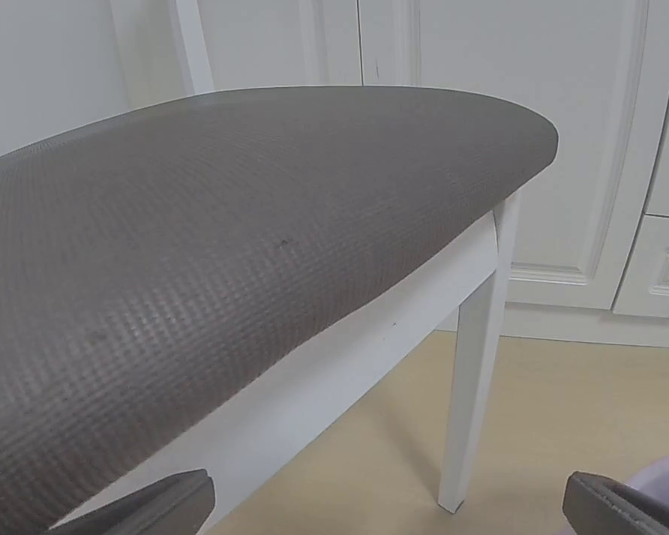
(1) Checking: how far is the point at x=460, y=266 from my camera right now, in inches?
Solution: 7.4in.
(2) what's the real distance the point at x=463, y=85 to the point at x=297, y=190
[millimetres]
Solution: 448mm.
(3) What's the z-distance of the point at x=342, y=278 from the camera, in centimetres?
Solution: 8.3cm.
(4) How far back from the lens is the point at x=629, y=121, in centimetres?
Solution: 39.4cm.
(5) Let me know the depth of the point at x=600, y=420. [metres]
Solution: 0.464m.
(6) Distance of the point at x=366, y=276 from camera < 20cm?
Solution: Yep.
